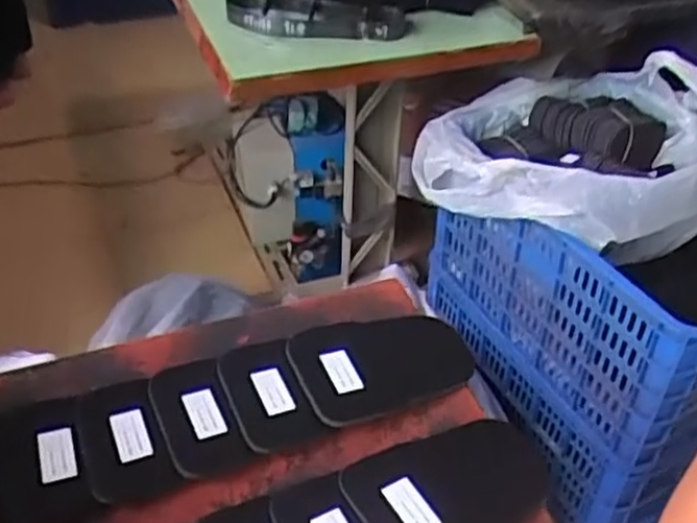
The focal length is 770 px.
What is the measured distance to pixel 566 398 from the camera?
1236 millimetres

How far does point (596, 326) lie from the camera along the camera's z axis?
43.69 inches

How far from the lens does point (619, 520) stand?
1.25m

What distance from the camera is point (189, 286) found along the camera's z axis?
4.562ft

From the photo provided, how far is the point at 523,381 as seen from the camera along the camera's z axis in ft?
4.33

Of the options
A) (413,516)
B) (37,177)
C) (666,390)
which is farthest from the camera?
(37,177)

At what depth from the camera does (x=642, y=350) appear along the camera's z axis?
1.03 m

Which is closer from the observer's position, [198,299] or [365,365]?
[365,365]

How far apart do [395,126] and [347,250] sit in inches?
11.71

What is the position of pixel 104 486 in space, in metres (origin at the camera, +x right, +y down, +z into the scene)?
(-0.155, 0.144, 0.504)

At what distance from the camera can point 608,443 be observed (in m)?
1.17

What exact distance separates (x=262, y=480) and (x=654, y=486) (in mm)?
914

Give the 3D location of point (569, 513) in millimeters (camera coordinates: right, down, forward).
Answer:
(381, 435, 1310)

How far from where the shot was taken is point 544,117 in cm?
131.8

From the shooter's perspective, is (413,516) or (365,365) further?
(365,365)

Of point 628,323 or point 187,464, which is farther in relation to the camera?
point 628,323

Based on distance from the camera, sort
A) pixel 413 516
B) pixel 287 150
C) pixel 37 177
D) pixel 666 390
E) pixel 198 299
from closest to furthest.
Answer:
pixel 413 516 → pixel 666 390 → pixel 198 299 → pixel 287 150 → pixel 37 177

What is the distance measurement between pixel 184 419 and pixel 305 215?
1154 mm

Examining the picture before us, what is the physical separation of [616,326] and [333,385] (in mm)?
633

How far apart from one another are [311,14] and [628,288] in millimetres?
587

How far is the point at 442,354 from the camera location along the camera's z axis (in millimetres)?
610

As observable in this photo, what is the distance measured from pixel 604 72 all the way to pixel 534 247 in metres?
0.38

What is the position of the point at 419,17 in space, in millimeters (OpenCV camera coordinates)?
(113, -387, 1214)
